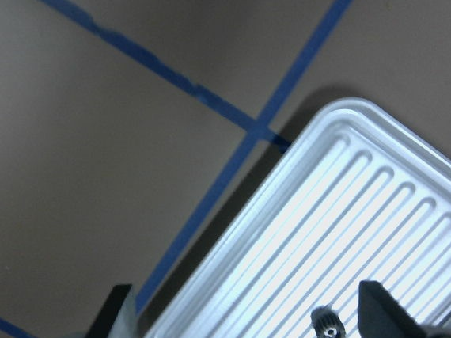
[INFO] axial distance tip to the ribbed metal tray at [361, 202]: 10cm.
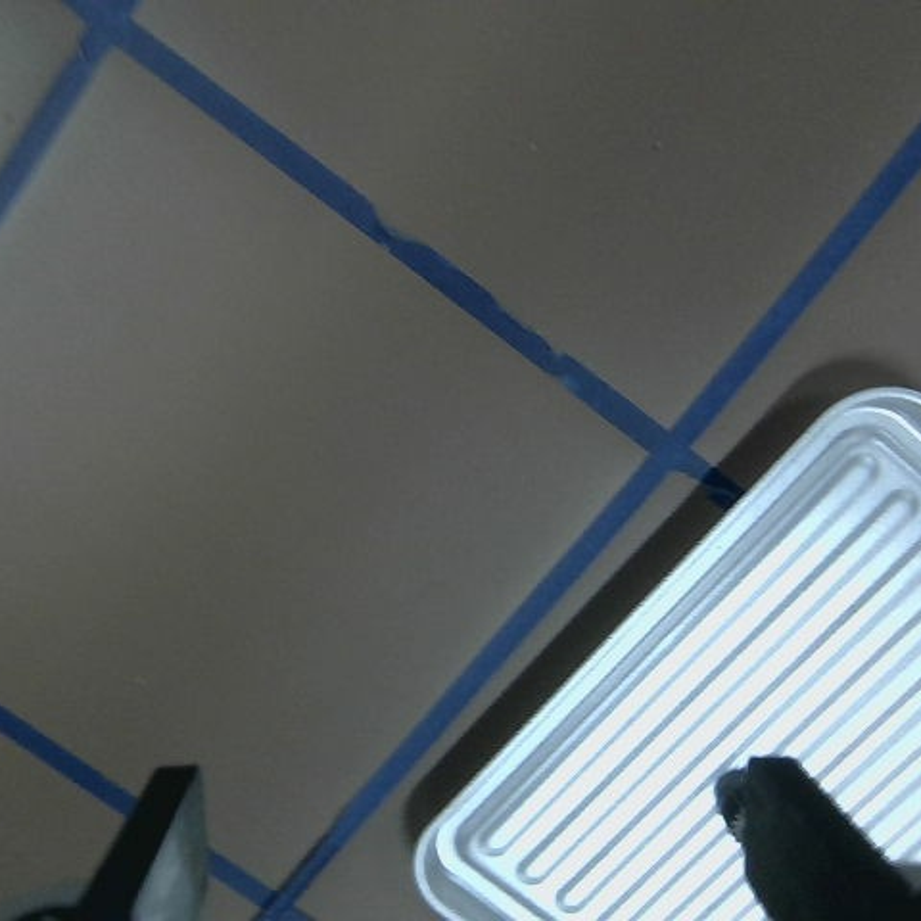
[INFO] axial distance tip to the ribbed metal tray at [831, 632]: 16cm.
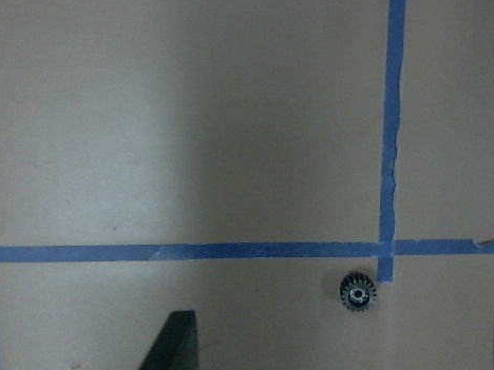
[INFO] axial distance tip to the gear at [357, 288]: 13cm.
